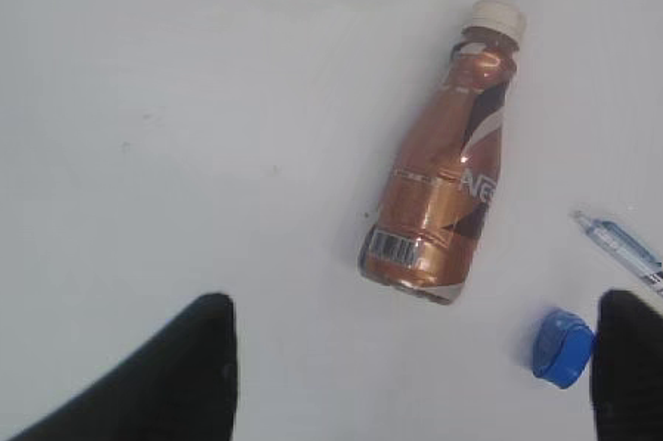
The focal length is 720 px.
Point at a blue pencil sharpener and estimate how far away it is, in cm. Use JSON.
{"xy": [563, 348], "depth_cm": 38.8}
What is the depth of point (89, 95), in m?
0.399
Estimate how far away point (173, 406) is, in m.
0.091
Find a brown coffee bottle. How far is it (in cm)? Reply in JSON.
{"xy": [439, 199], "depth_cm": 36.4}
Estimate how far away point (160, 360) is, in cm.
9.4
